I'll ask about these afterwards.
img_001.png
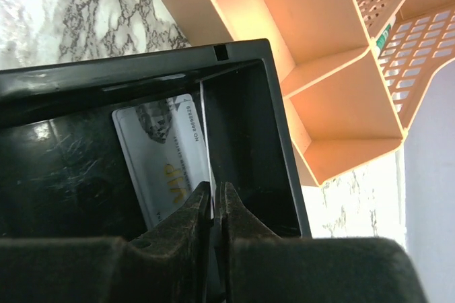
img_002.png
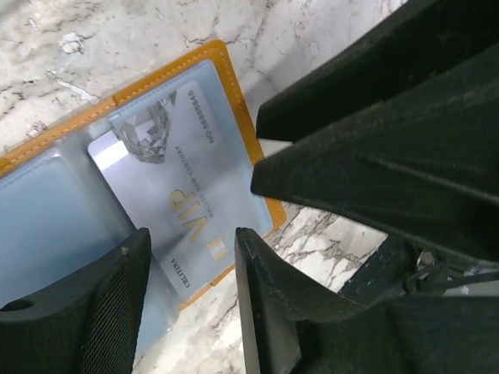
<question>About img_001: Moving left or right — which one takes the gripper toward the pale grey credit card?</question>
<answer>Left</answer>
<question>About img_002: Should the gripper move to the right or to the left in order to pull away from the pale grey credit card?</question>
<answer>Right</answer>
